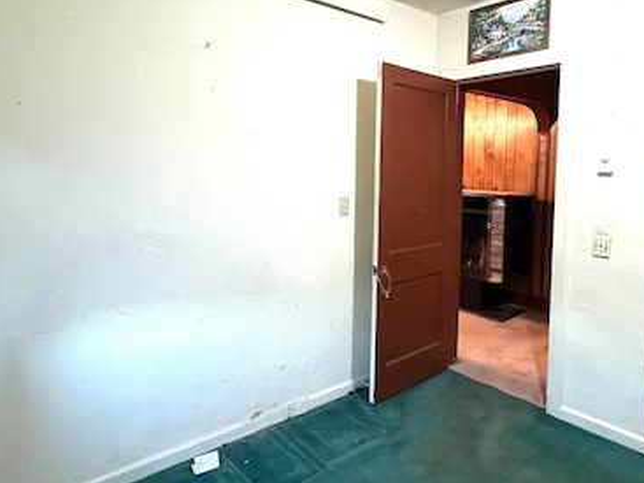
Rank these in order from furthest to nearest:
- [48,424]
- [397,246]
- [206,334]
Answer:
1. [397,246]
2. [206,334]
3. [48,424]

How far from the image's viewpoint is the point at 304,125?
251 cm

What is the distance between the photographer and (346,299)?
2.87 meters

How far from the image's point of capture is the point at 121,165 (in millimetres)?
2024

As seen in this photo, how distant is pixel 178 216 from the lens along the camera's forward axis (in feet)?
7.18

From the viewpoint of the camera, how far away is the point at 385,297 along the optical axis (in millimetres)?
2757

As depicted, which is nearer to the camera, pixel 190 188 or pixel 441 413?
pixel 190 188

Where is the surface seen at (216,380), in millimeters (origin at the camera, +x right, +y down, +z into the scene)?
(-499, 671, 2406)

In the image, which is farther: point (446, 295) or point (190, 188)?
point (446, 295)

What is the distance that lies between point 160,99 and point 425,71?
5.76 feet

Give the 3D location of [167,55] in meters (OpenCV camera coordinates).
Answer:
(-0.65, -0.80, 2.07)

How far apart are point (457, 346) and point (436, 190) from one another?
4.18 ft

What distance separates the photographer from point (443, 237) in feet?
10.2

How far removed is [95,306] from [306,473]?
118 centimetres

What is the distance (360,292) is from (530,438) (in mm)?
1203

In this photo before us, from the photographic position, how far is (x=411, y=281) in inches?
115

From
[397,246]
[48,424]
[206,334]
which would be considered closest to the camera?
[48,424]

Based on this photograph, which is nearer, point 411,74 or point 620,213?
point 620,213

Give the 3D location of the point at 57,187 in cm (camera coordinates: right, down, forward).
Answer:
(-100, -21, 190)

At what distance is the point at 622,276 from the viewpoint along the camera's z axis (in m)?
2.29

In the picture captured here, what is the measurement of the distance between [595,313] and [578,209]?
0.55 meters

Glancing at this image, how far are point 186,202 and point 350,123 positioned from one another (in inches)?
41.1

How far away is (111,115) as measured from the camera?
6.48ft
